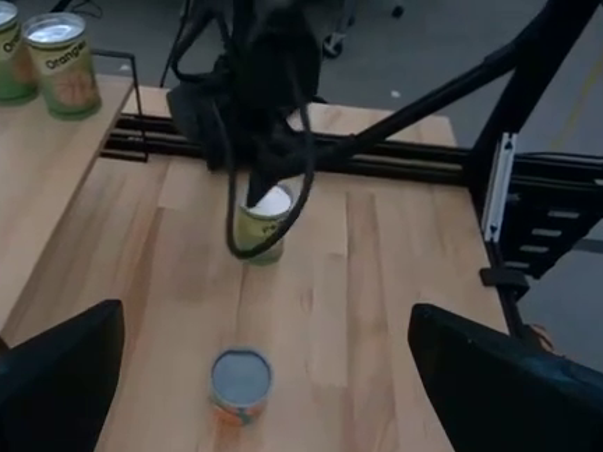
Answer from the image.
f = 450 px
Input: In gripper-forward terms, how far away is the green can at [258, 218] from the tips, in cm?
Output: The forward distance from the fingertips along the gripper's axis to the green can at [258, 218] is 40.2cm.
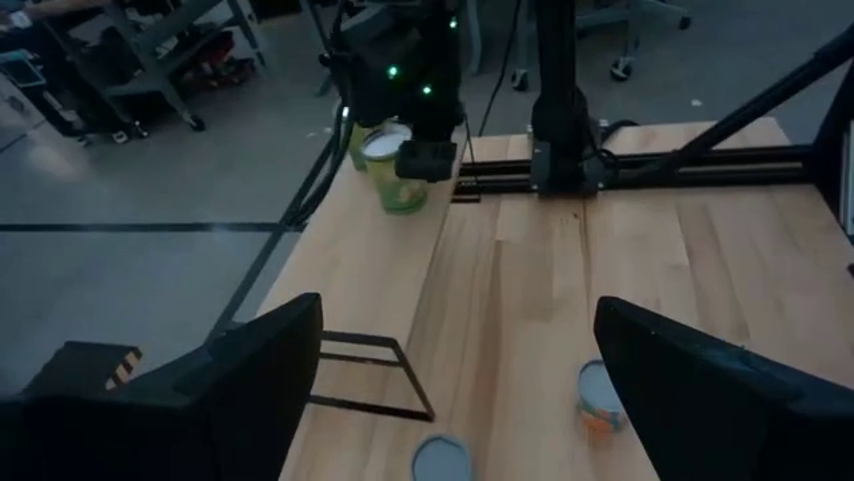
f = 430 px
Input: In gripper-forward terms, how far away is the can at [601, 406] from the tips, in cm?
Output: The forward distance from the fingertips along the gripper's axis to the can at [601, 406] is 26.8cm.
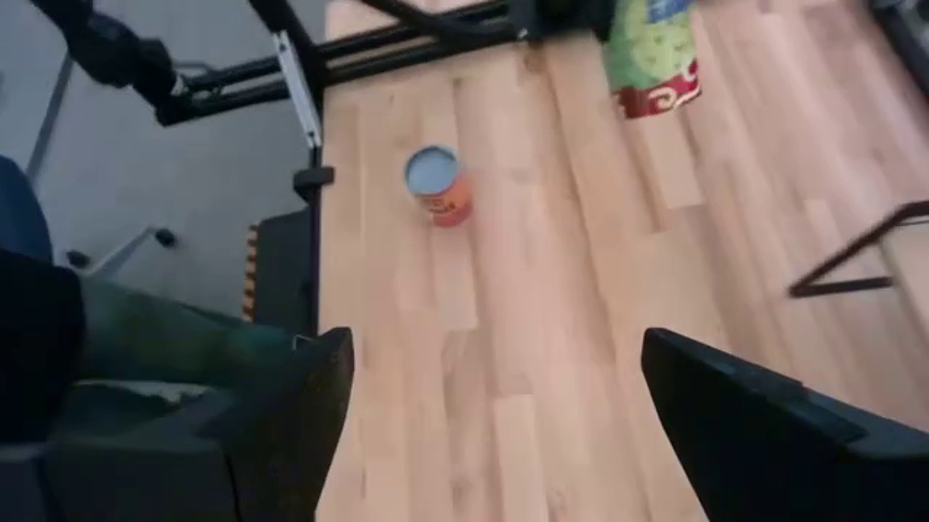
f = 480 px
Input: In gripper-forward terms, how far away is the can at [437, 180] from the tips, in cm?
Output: The forward distance from the fingertips along the gripper's axis to the can at [437, 180] is 42.4cm.
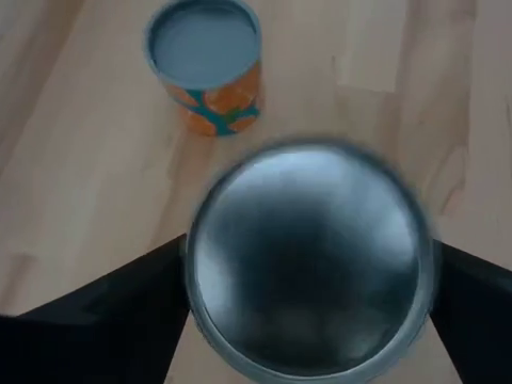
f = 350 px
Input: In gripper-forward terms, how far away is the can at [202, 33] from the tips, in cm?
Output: The forward distance from the fingertips along the gripper's axis to the can at [202, 33] is 11.7cm.
